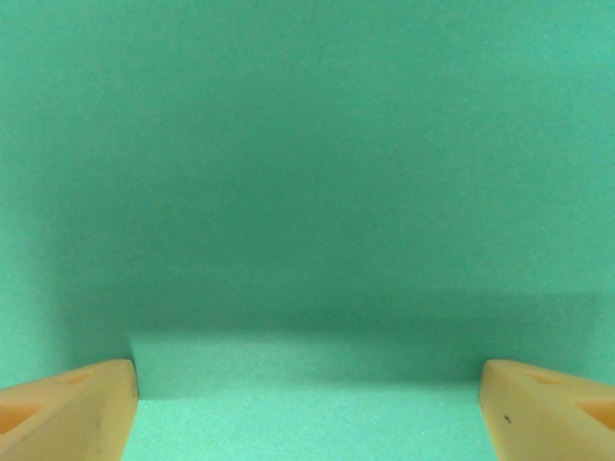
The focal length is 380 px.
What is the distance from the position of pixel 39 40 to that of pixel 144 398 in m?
0.08

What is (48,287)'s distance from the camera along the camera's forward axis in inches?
3.26

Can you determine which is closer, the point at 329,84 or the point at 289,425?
the point at 329,84

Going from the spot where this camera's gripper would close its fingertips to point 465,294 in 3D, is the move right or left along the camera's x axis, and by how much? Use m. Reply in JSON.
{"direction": "right", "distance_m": 0.034}

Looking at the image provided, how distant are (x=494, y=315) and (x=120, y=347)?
0.09m

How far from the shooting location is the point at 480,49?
68mm

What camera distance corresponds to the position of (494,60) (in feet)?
0.23

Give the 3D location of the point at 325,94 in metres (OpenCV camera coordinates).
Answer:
(0.003, -0.026, 0.071)

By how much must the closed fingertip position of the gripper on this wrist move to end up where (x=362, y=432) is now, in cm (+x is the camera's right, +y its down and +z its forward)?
(1.3, 1.4, 0.1)

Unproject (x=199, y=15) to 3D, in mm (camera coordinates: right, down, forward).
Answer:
(-19, -39, 67)

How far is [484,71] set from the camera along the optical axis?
2.73 inches

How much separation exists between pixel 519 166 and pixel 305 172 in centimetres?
4.3

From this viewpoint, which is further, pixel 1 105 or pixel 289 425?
pixel 289 425

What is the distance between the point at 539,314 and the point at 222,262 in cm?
7.1

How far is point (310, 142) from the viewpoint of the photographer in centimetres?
7.3

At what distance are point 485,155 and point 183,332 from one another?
2.95 inches

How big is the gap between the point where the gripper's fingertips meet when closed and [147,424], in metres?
0.04

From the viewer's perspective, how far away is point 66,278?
82mm

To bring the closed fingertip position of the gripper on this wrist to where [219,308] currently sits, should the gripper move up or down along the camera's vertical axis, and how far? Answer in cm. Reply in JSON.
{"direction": "up", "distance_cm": 1.9}

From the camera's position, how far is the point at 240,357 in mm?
88

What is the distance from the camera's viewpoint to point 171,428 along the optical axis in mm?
94

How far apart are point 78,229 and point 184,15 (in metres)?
0.05

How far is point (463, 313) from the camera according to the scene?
84 millimetres

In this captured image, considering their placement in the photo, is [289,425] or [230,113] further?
[289,425]

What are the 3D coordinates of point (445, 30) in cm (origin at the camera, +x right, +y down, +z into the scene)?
(2.5, -3.7, 6.7)
